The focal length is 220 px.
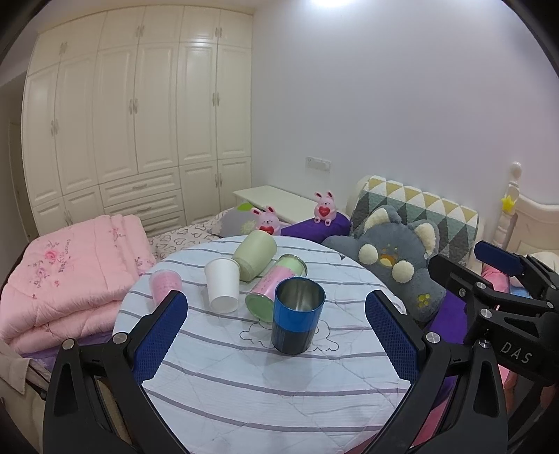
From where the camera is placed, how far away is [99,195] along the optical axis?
1400 millimetres

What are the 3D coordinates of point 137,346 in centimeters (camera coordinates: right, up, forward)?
(-5.2, -4.4, 6.1)

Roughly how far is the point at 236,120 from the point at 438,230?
2001 millimetres

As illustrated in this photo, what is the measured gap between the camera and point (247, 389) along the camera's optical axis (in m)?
0.229

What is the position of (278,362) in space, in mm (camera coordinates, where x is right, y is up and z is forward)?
(5, -194, 273)

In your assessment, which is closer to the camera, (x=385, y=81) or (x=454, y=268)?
(x=454, y=268)

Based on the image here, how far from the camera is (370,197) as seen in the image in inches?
41.00

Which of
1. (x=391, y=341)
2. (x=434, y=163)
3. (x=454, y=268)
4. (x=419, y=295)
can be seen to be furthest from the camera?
(x=434, y=163)

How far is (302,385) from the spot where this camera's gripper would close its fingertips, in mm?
209

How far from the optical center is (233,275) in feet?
1.274

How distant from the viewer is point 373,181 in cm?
108.4

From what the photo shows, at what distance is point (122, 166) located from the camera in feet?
4.801

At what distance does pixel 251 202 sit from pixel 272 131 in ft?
2.433

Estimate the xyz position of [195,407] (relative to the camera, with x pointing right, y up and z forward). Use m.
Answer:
(-0.102, -0.228, 0.193)

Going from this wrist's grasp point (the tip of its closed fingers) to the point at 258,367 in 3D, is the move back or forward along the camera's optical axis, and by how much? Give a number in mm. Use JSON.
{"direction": "forward", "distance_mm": 134}

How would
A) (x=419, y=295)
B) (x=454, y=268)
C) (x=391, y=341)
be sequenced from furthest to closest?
(x=419, y=295), (x=454, y=268), (x=391, y=341)

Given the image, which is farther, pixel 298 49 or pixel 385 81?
pixel 298 49

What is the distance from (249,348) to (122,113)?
198.3cm

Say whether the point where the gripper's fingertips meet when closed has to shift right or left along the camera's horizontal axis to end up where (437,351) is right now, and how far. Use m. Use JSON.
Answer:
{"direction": "right", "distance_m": 0.061}

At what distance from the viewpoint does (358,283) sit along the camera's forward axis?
0.435 m

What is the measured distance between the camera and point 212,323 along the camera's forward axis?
34.0 centimetres

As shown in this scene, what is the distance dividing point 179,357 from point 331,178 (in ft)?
4.747

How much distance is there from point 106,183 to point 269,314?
6.201ft

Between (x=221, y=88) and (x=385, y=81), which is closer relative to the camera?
(x=385, y=81)

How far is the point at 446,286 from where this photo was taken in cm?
9.7

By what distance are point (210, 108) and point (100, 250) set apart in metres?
1.608

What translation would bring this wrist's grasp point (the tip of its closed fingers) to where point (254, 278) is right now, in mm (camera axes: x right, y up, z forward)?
(-43, -70, 327)
